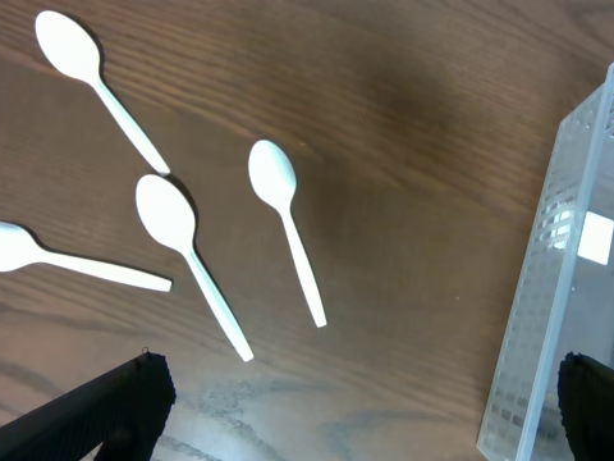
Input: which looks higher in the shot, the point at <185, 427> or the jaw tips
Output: the jaw tips
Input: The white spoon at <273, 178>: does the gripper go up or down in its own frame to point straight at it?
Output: down
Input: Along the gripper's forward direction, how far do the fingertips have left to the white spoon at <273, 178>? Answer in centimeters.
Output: 27 cm
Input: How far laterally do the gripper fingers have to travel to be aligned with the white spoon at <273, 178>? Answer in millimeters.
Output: left: 74 mm
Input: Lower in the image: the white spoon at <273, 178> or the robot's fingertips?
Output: the robot's fingertips
